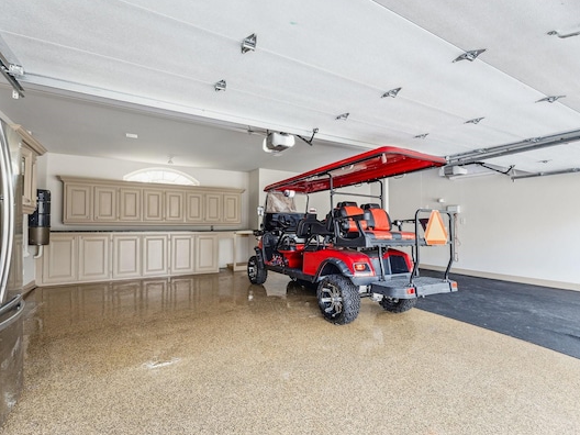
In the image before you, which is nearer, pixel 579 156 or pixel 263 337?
pixel 263 337

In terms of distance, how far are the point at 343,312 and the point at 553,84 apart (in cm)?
291

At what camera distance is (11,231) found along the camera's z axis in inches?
63.7

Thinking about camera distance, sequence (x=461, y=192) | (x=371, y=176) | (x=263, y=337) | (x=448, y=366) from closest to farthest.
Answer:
(x=448, y=366) < (x=263, y=337) < (x=371, y=176) < (x=461, y=192)

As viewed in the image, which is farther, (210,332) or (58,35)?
(210,332)

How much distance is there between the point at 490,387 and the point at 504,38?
2.49 meters

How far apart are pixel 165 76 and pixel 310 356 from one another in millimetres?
2826

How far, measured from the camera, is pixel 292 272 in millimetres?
4288

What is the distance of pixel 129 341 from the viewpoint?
8.94 feet

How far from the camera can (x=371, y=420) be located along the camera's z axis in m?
1.74

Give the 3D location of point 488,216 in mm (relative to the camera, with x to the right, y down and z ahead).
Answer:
(4960, -6, 7434)

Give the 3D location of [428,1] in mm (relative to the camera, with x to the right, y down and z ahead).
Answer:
(792, -1243, 1682)

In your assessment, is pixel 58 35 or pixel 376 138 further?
pixel 376 138

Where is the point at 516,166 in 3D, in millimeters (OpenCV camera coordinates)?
(4551, -1027, 6006)

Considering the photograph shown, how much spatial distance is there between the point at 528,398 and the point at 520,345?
1150mm

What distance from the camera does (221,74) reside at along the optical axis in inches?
94.6

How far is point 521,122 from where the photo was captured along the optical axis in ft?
11.9

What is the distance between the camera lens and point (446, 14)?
5.88 feet

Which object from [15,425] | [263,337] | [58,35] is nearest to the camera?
[15,425]

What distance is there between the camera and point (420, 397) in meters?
2.01

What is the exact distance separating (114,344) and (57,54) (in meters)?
2.57

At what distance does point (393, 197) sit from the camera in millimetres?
9310

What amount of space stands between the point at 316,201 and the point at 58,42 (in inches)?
286
